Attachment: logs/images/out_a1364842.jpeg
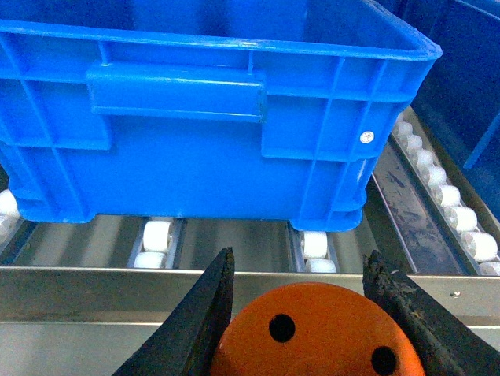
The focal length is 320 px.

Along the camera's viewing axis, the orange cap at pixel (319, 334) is 64 mm out.
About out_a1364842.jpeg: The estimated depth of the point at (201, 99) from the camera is 183 mm.
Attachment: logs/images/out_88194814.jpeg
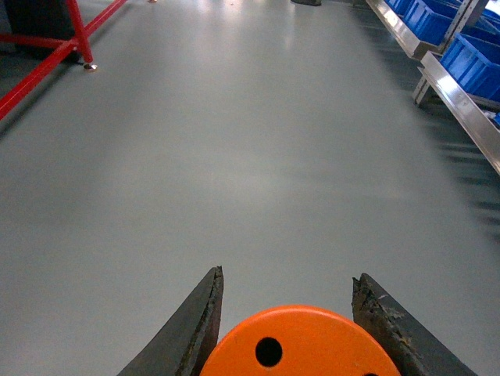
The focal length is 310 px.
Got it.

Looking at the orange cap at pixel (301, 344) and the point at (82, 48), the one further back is the point at (82, 48).
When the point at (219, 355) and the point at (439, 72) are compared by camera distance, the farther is the point at (439, 72).
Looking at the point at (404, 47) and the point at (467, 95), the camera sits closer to the point at (467, 95).
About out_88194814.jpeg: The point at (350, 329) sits 77 mm from the camera.
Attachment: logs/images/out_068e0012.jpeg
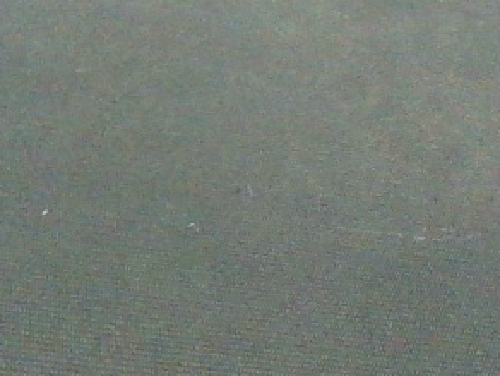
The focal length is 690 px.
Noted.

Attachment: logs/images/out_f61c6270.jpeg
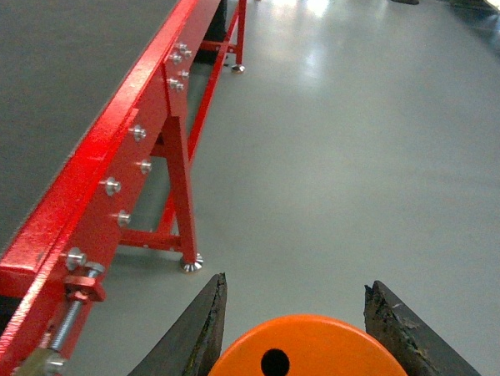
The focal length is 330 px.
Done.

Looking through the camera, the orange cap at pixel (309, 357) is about 65 mm away.
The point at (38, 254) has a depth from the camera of 260 mm.
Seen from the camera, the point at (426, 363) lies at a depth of 63 mm.
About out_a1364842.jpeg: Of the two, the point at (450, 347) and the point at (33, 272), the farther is the point at (33, 272).
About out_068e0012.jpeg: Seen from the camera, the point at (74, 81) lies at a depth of 394 mm.
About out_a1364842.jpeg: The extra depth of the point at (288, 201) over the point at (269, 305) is 193 mm.
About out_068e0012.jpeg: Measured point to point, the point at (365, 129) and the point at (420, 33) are 111 mm apart.
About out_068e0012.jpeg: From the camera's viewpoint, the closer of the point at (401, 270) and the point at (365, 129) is the point at (401, 270).
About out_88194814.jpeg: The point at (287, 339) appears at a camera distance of 65 mm.
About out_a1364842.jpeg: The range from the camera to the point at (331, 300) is 70 mm.
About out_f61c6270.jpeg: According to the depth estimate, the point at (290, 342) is 67 mm from the camera.
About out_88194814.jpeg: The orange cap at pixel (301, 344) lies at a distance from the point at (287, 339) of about 3 mm.
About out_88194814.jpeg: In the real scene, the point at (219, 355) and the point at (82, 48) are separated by 2269 mm, point to point.
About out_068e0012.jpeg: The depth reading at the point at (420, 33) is 443 mm.
